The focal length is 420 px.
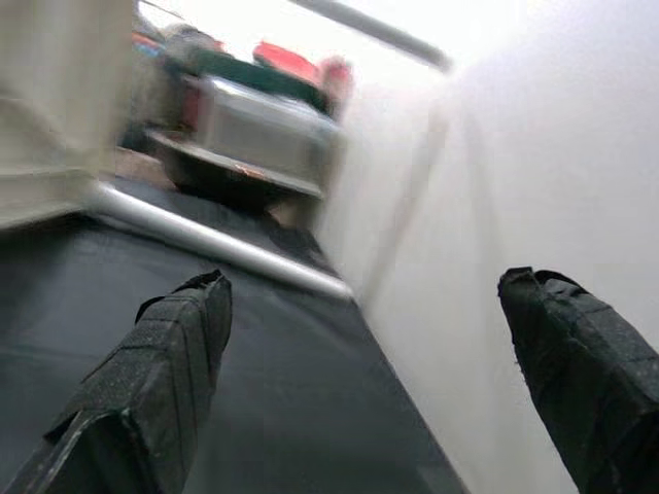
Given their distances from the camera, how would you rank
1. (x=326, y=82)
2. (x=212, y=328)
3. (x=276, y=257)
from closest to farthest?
(x=212, y=328) < (x=276, y=257) < (x=326, y=82)

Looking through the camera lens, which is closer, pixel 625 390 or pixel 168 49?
pixel 625 390

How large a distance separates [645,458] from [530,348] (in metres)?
0.030

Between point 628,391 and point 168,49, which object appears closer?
point 628,391

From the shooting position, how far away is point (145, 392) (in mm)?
63

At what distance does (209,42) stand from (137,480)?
986 mm

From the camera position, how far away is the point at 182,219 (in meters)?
0.636

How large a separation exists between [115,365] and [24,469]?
1.7 centimetres

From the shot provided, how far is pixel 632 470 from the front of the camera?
0.211ft

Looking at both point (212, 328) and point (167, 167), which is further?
point (167, 167)

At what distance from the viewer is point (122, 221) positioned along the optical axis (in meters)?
0.610

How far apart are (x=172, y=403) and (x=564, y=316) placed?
74 mm

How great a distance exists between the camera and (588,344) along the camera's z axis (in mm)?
73

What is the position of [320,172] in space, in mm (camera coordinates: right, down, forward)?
(-16, -143, 846)

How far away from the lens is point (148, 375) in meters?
0.065

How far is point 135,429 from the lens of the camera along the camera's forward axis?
6.1 cm

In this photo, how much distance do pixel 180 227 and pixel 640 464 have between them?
0.625 m

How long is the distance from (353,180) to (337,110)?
0.163m

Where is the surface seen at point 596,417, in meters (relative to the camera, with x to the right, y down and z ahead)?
(0.046, 0.030, 0.070)

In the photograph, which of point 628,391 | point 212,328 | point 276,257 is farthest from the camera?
point 276,257

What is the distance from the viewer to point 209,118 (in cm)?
85.5

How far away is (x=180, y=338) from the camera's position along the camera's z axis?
0.248 feet

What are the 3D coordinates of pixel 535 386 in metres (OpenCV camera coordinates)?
(0.045, 0.031, 0.089)
